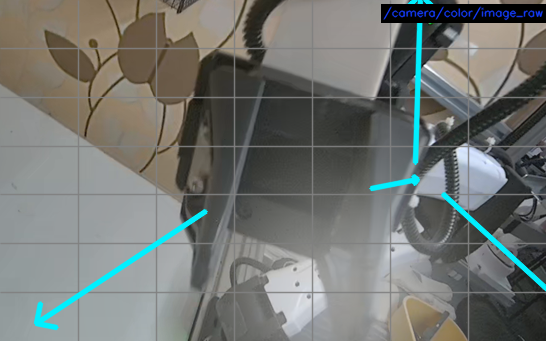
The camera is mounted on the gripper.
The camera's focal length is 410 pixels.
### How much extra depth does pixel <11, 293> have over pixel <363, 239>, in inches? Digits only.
13.5

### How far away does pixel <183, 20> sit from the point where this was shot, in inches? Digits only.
26.4

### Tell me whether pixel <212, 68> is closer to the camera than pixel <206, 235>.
no

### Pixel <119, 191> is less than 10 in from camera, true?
no

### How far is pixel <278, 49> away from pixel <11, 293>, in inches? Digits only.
18.5

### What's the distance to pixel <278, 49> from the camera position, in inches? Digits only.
6.3

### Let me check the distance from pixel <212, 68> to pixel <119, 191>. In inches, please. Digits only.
22.4

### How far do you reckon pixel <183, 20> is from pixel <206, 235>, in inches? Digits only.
24.1

